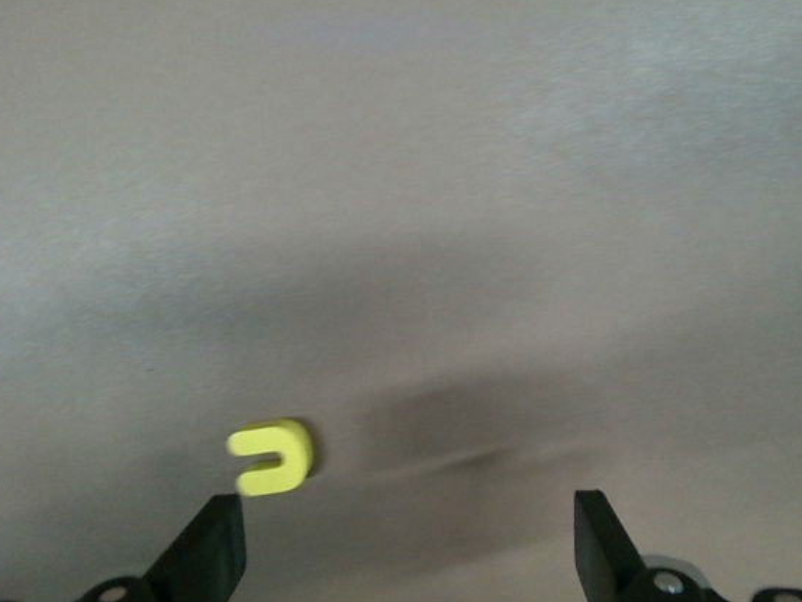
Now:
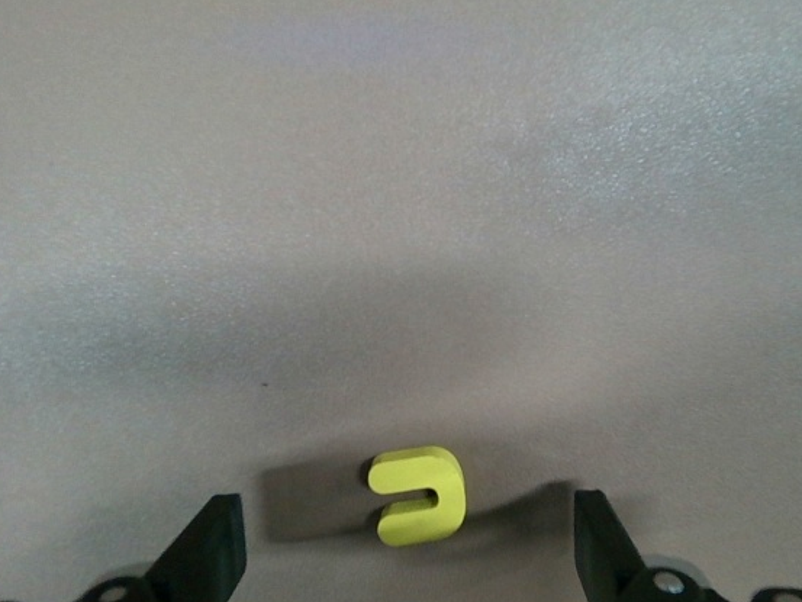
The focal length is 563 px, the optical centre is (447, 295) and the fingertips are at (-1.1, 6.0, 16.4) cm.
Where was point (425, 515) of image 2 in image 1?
[276, 472]
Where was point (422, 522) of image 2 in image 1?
[276, 477]
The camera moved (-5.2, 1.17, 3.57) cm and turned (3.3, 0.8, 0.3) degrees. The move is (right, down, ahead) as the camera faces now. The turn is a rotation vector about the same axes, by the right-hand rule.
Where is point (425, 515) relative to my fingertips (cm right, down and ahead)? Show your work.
In image 1: (276, 472)
Lens distortion: small
Without the rotation = (276, 472) rotated by (-3.3, -0.8, -0.3) degrees = (265, 510)
Shift in x = 265 − 425 = -160 px
Pixels from centre = 265 − 447 = -182 px
Depth = (focal length × move right − pixels from centre × move ahead) / shift = (563 × (-5.2) − (-182) × 3.57) / (-160) = (-2927.6 − (-649.74)) / (-160) = -2277.86 / (-160) = 14.2 cm
Right of the camera = (x − centre x) × depth / focal length = (425 − 447) × 14.2 / 563 = -0.6 cm
Down from the camera = (y − centre y) × depth / focal length = (515 − 295) × 14.2 / 563 = 5.5 cm
From the fingertips = (right, down, depth) − fingertips = (-0.6, 5.5, 14.2) − (-1.1, 6.0, 16.4) = (0.5, -0.5, -2.2) cm
If I closed now, would that point be between the fingertips? yes
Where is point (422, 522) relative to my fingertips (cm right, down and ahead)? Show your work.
In image 1: (276, 477)
Lens distortion: small
Without the rotation = (276, 477) rotated by (-3.3, -0.8, -0.3) degrees = (265, 515)
Shift in x = 265 − 422 = -157 px
Pixels from centre = 265 − 447 = -182 px
Depth = (focal length × move right − pixels from centre × move ahead) / shift = (563 × (-5.2) − (-182) × 3.57) / (-157) = (-2927.6 − (-649.74)) / (-157) = -2277.86 / (-157) = 14.5 cm
Right of the camera = (x − centre x) × depth / focal length = (422 − 447) × 14.5 / 563 = -0.6 cm
Down from the camera = (y − centre y) × depth / focal length = (522 − 295) × 14.5 / 563 = 5.8 cm
From the fingertips = (right, down, depth) − fingertips = (-0.6, 5.8, 14.5) − (-1.1, 6.0, 16.4) = (0.5, -0.2, -1.9) cm
If I closed now, would that point be between the fingertips? yes
